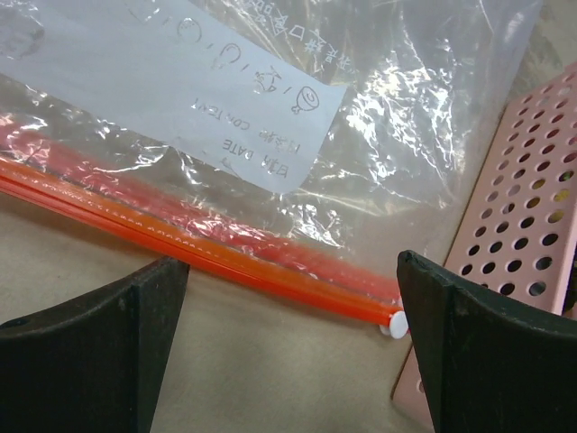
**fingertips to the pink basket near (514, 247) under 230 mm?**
yes

